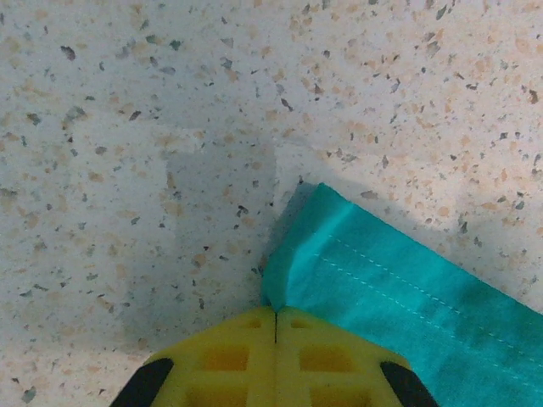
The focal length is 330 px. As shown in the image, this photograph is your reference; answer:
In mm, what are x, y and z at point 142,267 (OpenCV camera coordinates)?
(-35, 17, 89)

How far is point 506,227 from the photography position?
0.343ft

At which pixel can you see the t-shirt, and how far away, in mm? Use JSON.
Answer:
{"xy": [399, 280], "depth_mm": 95}

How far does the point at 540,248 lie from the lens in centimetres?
10.7

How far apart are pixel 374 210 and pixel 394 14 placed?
56 mm

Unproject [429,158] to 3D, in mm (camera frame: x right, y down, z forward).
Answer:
(47, -13, 98)

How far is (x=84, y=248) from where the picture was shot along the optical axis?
8.6cm

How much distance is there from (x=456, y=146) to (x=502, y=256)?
39 mm

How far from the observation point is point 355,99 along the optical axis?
9.4 centimetres

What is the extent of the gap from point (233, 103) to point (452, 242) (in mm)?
78

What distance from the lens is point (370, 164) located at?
0.096 metres

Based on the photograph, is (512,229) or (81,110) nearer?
(81,110)

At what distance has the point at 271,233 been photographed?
93 mm

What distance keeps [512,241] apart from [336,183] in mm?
63

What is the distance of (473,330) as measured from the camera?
0.101 meters

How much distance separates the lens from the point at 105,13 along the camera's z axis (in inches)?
3.23
